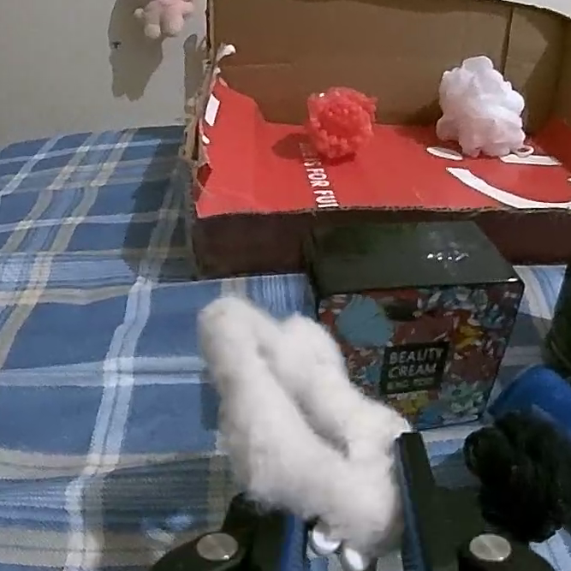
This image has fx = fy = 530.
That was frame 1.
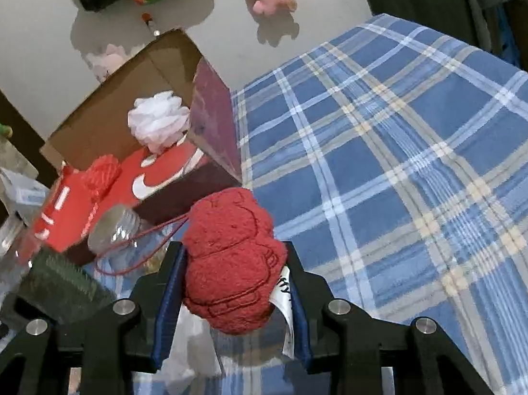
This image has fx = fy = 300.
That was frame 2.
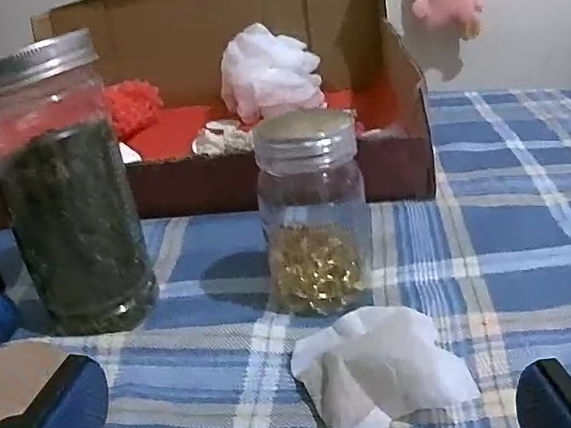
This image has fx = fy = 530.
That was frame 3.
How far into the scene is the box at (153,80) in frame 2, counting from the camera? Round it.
Close to 46 centimetres.
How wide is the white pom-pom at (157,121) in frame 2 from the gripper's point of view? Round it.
That'd be about 9 centimetres.
